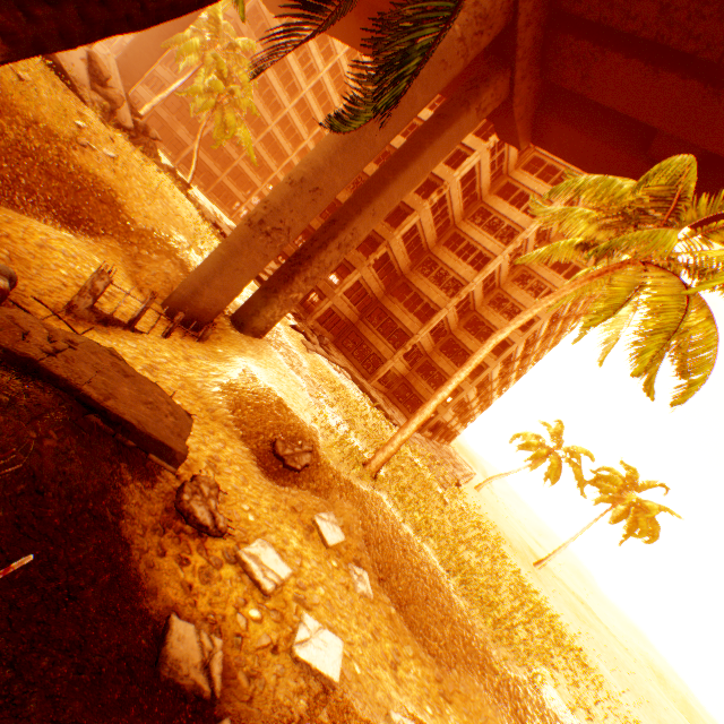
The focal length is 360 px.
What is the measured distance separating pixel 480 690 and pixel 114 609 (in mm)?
9303

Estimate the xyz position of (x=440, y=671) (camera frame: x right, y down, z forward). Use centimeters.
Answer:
(193, 761, 890)

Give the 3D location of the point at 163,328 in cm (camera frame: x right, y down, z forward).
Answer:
(-666, -112, 1215)

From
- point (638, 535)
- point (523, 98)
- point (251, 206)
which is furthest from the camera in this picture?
point (251, 206)

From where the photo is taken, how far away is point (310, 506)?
9.76m

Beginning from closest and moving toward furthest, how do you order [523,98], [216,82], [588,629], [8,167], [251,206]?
[8,167] < [523,98] < [216,82] < [588,629] < [251,206]

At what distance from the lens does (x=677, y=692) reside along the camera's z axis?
48.2m

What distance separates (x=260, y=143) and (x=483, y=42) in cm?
4129

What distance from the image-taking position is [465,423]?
45.7 meters

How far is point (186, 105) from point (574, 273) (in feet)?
143

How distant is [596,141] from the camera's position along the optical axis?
15.8m

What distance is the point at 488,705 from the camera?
8945 millimetres

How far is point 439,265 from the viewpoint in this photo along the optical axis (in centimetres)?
3048

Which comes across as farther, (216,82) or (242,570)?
(216,82)

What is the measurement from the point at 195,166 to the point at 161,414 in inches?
1099

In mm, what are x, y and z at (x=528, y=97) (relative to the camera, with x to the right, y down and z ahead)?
(7447, -11789, 16156)

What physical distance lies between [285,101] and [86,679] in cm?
5463

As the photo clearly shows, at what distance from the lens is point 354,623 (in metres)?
7.57

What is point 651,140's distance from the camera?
1480 centimetres

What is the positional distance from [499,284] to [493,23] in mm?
22311

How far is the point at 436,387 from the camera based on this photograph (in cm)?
4278

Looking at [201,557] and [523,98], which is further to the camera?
[523,98]
